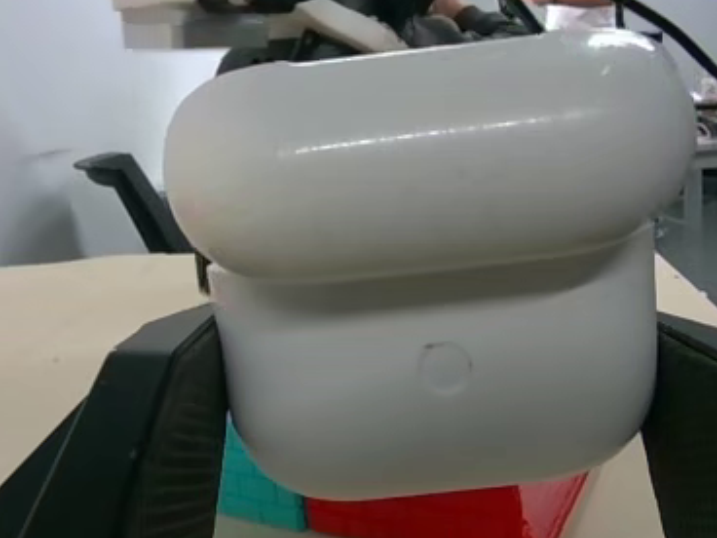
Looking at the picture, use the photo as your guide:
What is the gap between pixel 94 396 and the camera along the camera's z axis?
0.243 ft

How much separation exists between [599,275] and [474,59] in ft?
0.087

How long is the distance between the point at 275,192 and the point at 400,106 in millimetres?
15

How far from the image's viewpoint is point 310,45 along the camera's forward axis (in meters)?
0.252

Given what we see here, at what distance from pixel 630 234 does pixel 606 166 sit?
0.033 ft

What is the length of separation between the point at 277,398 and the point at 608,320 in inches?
1.47

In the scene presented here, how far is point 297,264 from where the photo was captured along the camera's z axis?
0.256 ft

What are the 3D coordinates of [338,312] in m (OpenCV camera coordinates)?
(-0.002, 0.005, 0.083)

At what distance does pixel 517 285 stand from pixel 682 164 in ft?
0.069

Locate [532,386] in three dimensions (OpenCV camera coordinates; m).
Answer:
(0.019, 0.013, 0.082)

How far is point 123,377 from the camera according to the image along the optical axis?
77mm

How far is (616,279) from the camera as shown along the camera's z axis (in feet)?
0.269

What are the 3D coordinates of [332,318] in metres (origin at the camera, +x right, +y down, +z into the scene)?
(-0.003, 0.005, 0.083)

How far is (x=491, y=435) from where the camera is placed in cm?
8.4

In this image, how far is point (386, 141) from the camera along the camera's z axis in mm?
75

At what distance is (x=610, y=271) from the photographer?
0.269 feet

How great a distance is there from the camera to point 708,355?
79mm

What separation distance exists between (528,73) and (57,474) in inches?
2.28
